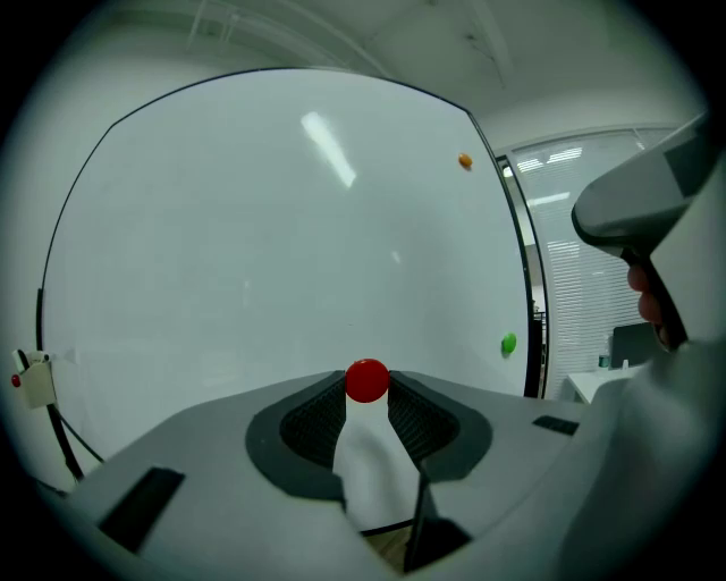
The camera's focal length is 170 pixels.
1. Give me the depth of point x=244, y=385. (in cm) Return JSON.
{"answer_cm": 12.8}
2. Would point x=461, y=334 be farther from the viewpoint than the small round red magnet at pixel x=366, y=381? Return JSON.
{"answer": true}
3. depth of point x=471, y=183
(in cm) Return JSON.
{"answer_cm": 23.3}
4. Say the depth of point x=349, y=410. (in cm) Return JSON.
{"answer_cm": 14.9}
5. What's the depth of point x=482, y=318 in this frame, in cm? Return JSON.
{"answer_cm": 19.6}
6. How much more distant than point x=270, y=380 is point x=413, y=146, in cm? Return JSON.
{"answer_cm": 7.9}
